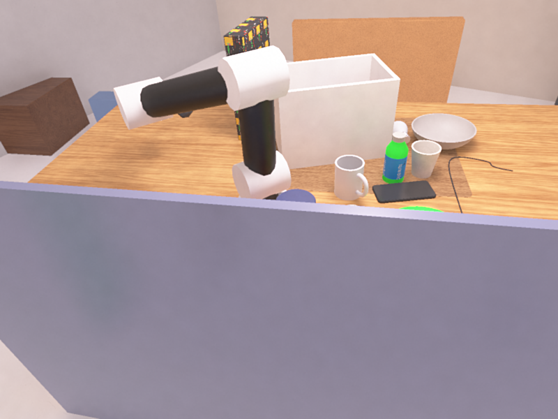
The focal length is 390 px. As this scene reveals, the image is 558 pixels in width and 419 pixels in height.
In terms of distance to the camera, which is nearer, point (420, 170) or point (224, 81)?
point (224, 81)

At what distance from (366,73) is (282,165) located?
18.47 inches

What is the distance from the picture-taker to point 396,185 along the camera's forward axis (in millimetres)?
967

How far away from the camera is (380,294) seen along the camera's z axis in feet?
2.125

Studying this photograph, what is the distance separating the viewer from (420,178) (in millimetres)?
997

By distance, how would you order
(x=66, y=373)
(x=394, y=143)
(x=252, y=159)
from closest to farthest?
1. (x=252, y=159)
2. (x=394, y=143)
3. (x=66, y=373)

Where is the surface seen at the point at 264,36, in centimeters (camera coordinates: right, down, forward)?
(-4.4, -50.6, 113.7)

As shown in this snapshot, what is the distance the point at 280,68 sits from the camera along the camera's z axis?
2.285ft

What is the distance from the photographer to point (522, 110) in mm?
1246

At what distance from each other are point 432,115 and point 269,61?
2.213 feet

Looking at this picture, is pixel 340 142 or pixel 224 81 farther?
pixel 340 142

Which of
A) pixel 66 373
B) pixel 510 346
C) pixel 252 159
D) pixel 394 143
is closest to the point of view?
pixel 510 346

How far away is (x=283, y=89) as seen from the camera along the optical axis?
0.722 meters

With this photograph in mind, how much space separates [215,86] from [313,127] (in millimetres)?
337

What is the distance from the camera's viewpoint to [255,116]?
2.431 feet

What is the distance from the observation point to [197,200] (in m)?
0.598

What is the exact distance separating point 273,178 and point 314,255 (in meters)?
0.275

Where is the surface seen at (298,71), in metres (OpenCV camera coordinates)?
(0.056, -0.388, 1.093)

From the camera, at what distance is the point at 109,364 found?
40.49 inches

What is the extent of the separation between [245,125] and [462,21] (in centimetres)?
174.1

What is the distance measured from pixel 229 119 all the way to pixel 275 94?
2.083 feet

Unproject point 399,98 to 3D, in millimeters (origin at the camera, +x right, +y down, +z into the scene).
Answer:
(703, -646, 2266)

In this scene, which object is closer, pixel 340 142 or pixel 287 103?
pixel 287 103
